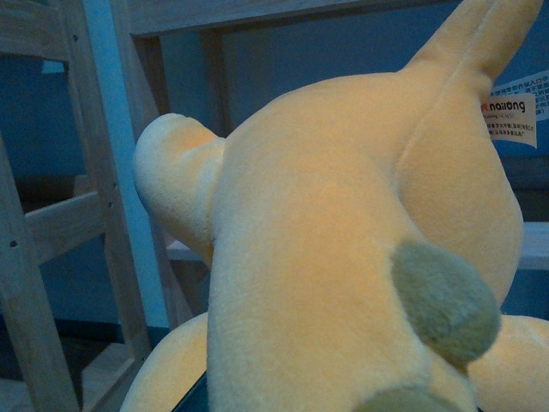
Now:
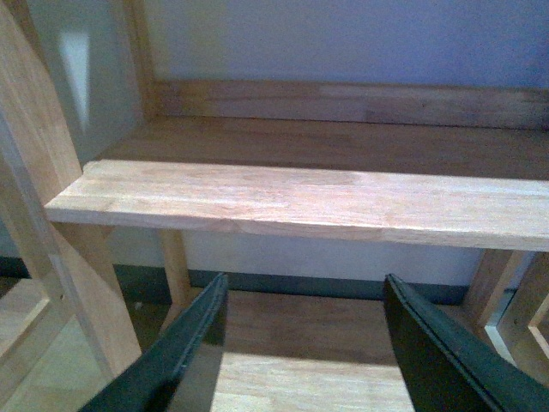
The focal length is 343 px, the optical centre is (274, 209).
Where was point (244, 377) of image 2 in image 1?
out of view
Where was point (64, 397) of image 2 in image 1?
out of view
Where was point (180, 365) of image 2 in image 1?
on the gripper
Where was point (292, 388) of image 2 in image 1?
out of view
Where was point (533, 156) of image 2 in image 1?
out of view
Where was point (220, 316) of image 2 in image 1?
on the gripper
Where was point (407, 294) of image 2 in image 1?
on the gripper
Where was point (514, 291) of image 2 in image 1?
out of view
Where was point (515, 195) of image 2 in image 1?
out of view
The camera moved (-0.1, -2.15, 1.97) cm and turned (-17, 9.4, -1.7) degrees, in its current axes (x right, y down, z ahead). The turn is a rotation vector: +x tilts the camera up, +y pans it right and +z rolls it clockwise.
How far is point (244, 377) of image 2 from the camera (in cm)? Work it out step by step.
Same point in image 1: out of view, so can't triangulate
Depth by eye ≈ 59.6 cm
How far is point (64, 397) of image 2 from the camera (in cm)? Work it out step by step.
Same point in image 1: out of view, so can't triangulate
Depth by eye ≈ 63.6 cm
